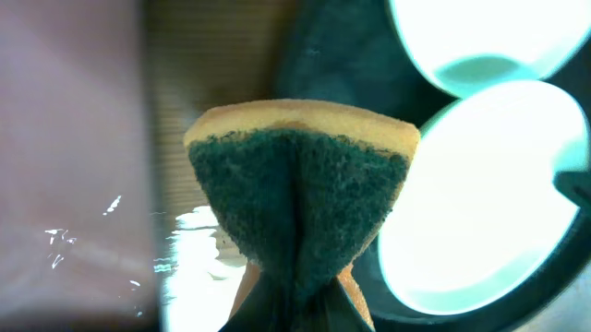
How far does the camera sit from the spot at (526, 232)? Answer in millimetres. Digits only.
269

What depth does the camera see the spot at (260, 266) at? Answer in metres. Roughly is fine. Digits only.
0.07

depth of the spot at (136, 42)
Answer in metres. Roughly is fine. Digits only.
0.16

